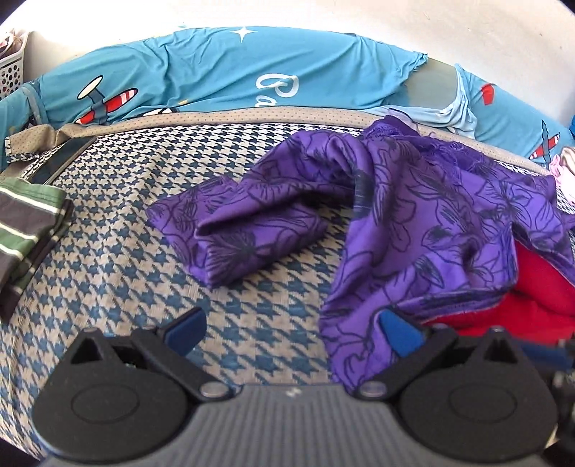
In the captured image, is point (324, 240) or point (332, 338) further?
point (324, 240)

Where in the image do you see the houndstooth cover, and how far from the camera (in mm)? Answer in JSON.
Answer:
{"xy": [119, 252], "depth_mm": 216}

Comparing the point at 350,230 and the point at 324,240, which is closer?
the point at 350,230

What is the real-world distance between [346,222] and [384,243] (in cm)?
7.3

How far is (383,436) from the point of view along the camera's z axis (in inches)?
1.70

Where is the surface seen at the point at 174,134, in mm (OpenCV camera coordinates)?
(-196, -186, 380)

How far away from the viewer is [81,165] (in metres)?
0.315

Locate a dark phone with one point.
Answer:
(61,158)

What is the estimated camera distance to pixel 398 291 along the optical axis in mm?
186

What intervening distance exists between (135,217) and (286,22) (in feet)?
1.591

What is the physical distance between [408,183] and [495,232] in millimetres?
126

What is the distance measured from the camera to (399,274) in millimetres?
199

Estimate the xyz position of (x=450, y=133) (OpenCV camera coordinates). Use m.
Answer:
(0.331, -0.240, 0.456)

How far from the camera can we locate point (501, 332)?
0.237ft

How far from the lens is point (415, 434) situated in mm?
42

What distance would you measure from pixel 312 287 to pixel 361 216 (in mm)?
71

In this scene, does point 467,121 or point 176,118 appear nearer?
point 176,118

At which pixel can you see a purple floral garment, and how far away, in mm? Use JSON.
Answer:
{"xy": [413, 216], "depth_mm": 236}

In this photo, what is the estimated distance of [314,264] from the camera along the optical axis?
238 millimetres

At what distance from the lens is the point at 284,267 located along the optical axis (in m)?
0.233
